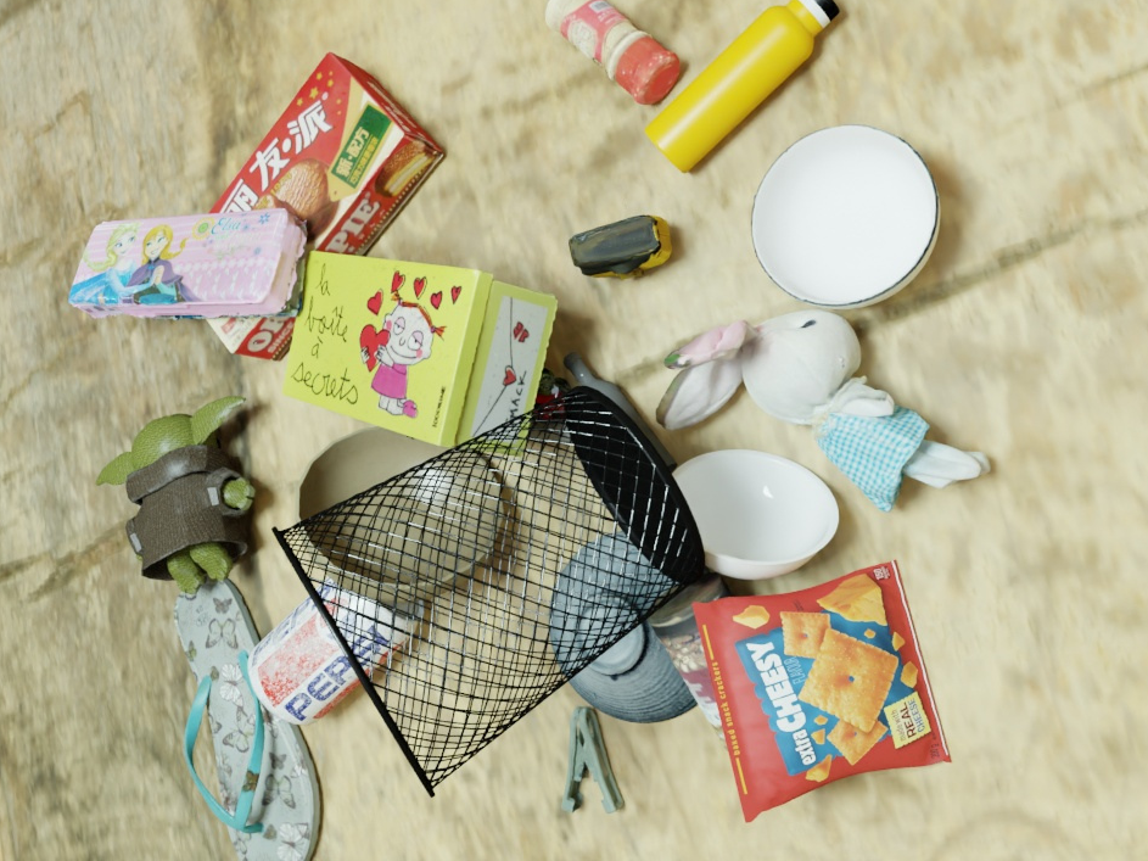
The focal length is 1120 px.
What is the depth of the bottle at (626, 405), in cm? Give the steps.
Opposite edges: (564, 364), (676, 462)
Physical size ≈ 10.6 cm
Apparent size = sqrt((676 - 564)^2 + (462 - 364)^2) = 149 px
Depth = focal length * physical size / apparent size = 1120 * 10.6 / 149 = 79.7 cm
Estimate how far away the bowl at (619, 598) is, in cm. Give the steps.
Opposite edges: (621, 531), (621, 719)
Physical size ≈ 13.0 cm
Apparent size = 719 - 531 = 188 px
Depth = focal length * physical size / apparent size = 1120 * 13.0 / 188 = 77.4 cm
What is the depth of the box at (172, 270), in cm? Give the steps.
Opposite edges: (76, 268), (298, 261)
Physical size ≈ 18.2 cm
Apparent size = sqrt((298 - 76)^2 + (268 - 261)^2) = 222 px
Depth = focal length * physical size / apparent size = 1120 * 18.2 / 222 = 91.8 cm
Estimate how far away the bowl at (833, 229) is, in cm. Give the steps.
Opposite edges: (752, 217), (939, 217)
Physical size ≈ 11.9 cm
Apparent size = 939 - 752 = 187 px
Depth = focal length * physical size / apparent size = 1120 * 11.9 / 187 = 71.3 cm
